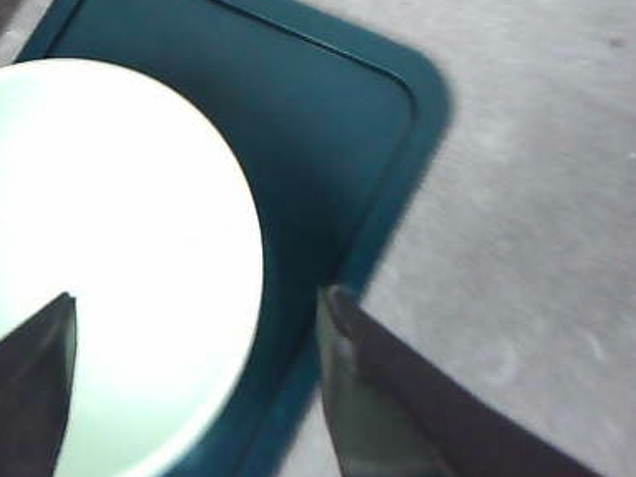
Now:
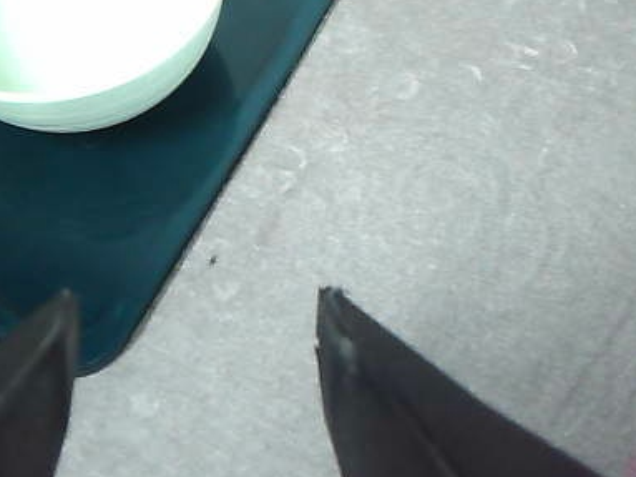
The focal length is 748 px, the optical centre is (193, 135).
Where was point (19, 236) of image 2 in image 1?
out of view
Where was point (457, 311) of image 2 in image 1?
out of view
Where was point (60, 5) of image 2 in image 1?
[42, 230]
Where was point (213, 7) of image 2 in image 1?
[244, 367]
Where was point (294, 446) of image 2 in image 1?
out of view
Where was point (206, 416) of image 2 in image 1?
out of view
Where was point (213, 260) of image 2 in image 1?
out of view
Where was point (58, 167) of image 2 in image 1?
hidden
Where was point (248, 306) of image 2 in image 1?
out of view
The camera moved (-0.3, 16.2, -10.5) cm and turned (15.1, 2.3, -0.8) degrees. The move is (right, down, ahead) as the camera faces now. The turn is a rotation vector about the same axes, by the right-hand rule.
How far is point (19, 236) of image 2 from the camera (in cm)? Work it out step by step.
Match in image 1: out of view, so can't triangulate
Depth by eye ≈ 30.5 cm
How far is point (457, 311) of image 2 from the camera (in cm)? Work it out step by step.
Match in image 1: out of view, so can't triangulate
Depth by eye ≈ 27.5 cm
